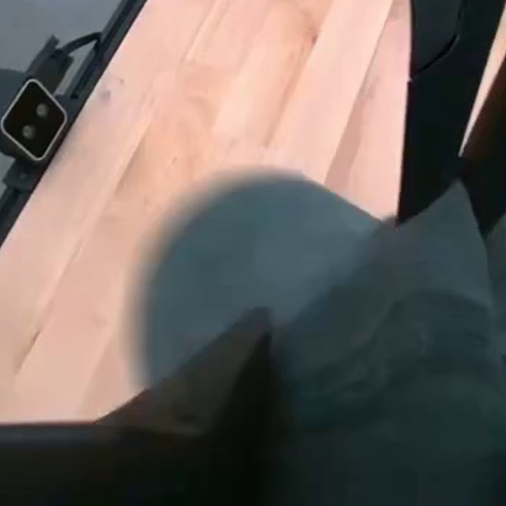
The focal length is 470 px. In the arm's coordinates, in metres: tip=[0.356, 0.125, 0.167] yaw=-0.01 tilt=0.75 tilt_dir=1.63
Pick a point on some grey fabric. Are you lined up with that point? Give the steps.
Grey fabric: at (403, 348)
Where the gripper would land if lowered vertically: (342, 327)
Offset right in the image ≈ 0.009 m
Offset up in the image ≈ -0.011 m
Image right, in the arm's axes = (cos(yaw), sin(yaw)) = (cos(-0.01), sin(-0.01)) = (1.000, -0.010)
Image up, in the arm's axes = (-sin(yaw), cos(yaw)) = (0.010, 1.000)
Move = offset right * image right + offset up * image up = 0.009 * (1.000, -0.010) + (-0.011) * (0.010, 1.000) = (0.009, -0.011) m
Goal = tip + move = (0.356, 0.125) + (0.009, -0.011) = (0.365, 0.114) m
Length of the move = sqrt(0.009^2 + (-0.011)^2) = 0.014 m
Lined up (within 0.02 m)? 0.014 < 0.02, so yes
